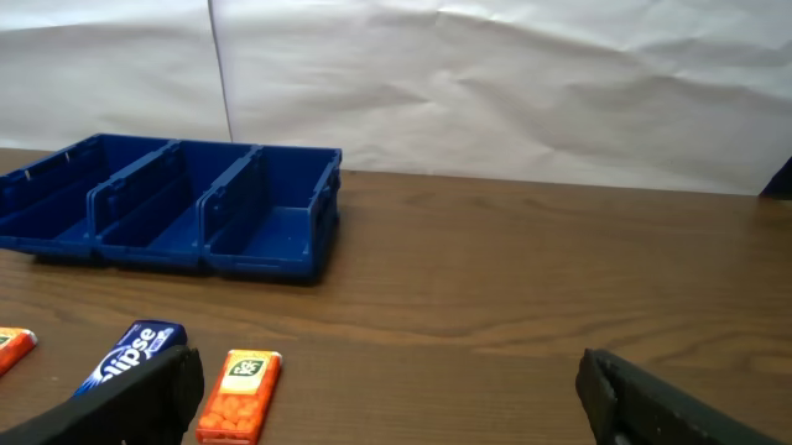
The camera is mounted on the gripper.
If I flick the tray at (173, 203) sideways toward whichever left-or-right border of the image is farthest, does it go left or right?
[A] left
[B] right
=> B
Taking max over x of the image's centre point and the blue pack at (128, 352), which would be picked, the centre or the object?
[A] the centre
[B] the object
=> A
Which side of the photo is the tray at (173, 203) on, right or left?
[A] right
[B] left
=> B
